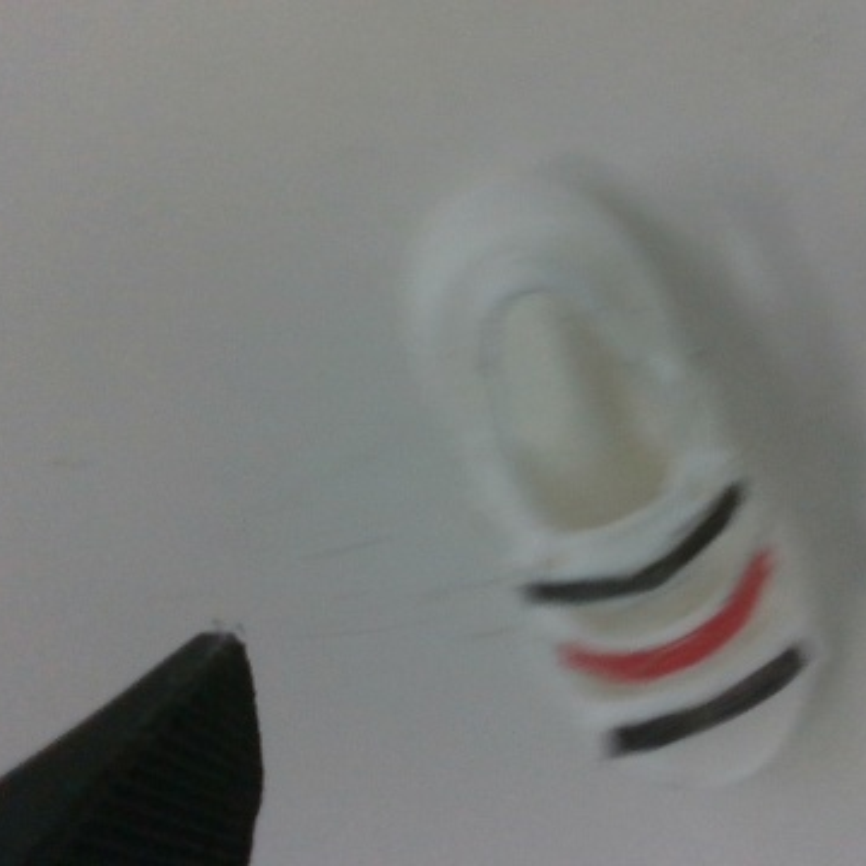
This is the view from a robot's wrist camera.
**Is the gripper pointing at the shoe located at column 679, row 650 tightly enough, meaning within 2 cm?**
No

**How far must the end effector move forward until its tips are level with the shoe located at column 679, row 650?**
The shoe located at column 679, row 650 is 0.08 m ahead.

